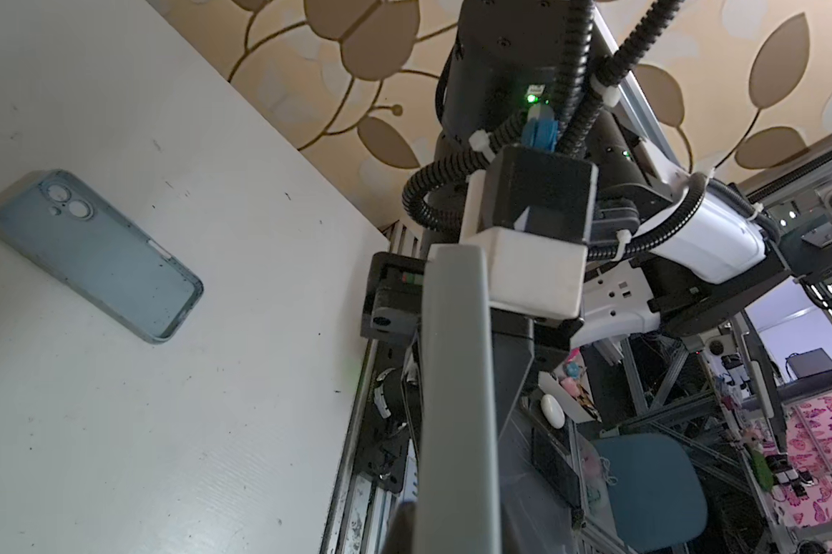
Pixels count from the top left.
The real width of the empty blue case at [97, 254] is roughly 75 mm.
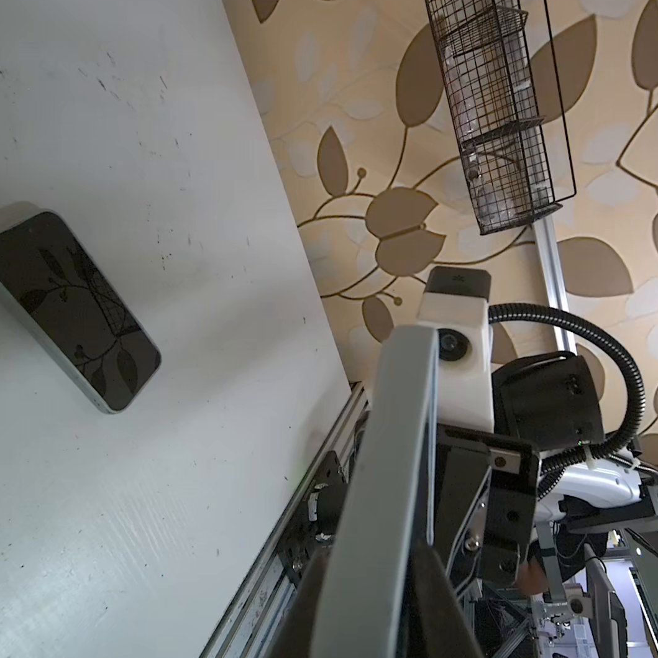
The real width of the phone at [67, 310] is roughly 70 mm.
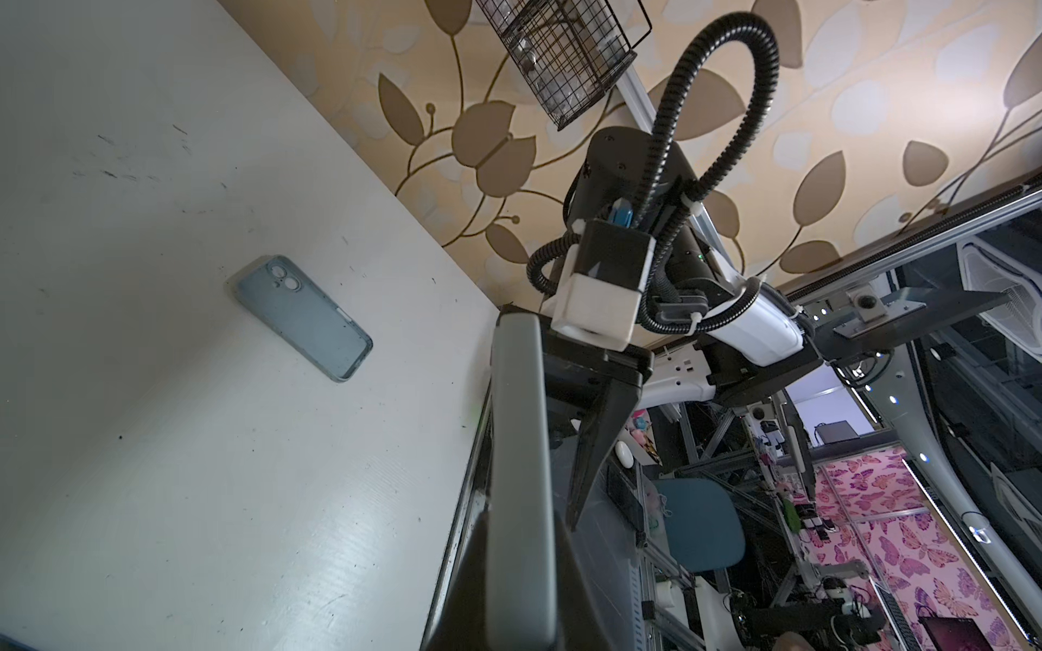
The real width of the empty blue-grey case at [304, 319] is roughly 75 mm.
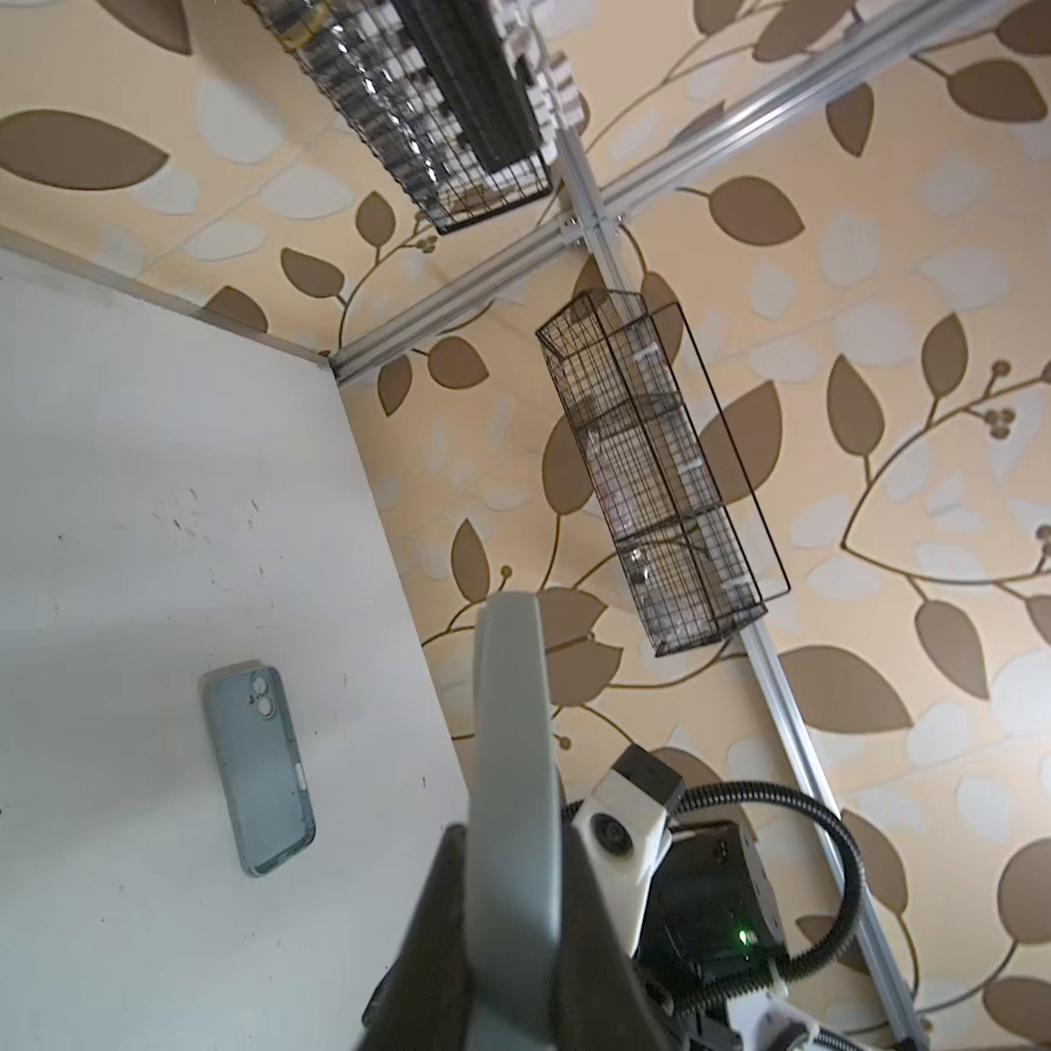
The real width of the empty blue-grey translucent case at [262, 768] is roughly 71 mm.
